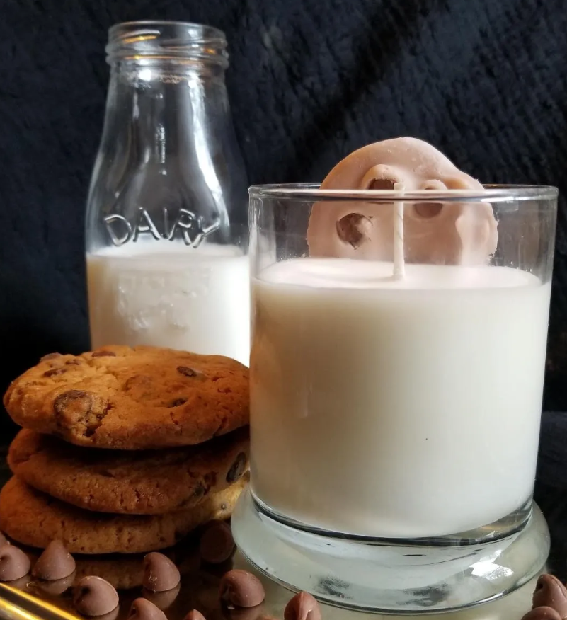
The glass bottle is roughly 0.056 m across.
The glass bottle appears at a camera distance of 0.403 m.
The width of the scattered chocolate chip at (241, 589) is 0.011 m.
Lengthwise, the chocolate chip cookie at (129, 471) comes in at around 0.062 m.
The object referred to as the clear glass tumbler is roughly 0.099 m long.
At its longest, the chocolate chip at (81, 410) measures roughly 0.014 m.
